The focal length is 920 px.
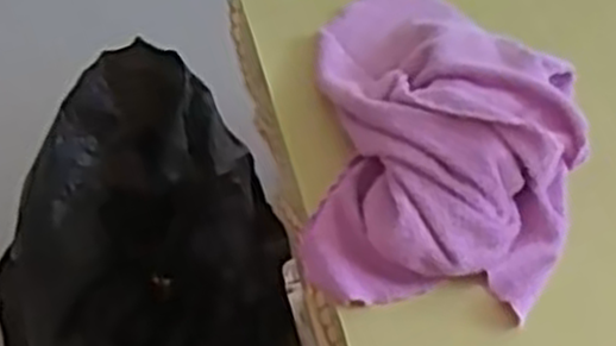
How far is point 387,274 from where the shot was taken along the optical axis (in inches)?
20.21

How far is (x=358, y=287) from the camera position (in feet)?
1.66

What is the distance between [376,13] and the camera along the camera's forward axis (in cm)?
65.5

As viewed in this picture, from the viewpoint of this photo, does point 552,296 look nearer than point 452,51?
Yes

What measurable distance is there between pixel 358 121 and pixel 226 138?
43.7cm

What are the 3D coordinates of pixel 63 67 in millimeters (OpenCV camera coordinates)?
(-404, -175, 1550)

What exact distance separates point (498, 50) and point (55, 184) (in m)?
0.56

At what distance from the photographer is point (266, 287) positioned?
99.1 cm

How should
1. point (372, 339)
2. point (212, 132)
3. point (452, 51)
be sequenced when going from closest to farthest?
point (372, 339) → point (452, 51) → point (212, 132)

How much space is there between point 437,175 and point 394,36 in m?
0.16

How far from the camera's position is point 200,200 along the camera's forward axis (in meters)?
0.89

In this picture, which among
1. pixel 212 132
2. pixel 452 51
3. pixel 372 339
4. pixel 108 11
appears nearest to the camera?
pixel 372 339

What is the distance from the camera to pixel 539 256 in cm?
51.2

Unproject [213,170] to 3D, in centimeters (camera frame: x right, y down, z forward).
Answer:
(-9.3, -0.2, 91.7)

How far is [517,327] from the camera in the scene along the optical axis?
1.628 ft

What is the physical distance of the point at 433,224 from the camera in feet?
1.66

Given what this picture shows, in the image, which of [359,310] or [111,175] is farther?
[111,175]

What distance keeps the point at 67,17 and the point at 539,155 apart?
3.810 feet

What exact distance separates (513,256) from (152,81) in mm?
710

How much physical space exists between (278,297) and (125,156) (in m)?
0.23

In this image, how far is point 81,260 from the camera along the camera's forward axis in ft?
3.16

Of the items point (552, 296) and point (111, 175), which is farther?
point (111, 175)

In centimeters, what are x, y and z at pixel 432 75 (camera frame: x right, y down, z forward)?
(7.8, -6.1, 57.2)
